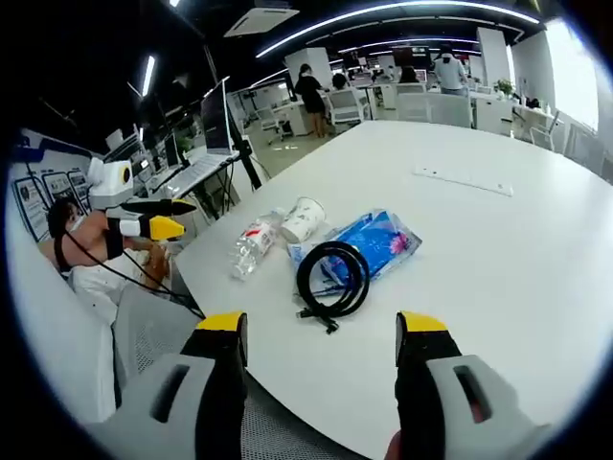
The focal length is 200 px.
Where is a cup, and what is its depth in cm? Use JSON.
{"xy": [307, 215], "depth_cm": 38.2}
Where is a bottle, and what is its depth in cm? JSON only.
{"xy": [256, 240], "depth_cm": 37.3}
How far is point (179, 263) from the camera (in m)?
0.465
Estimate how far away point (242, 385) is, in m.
0.062
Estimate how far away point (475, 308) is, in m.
0.201
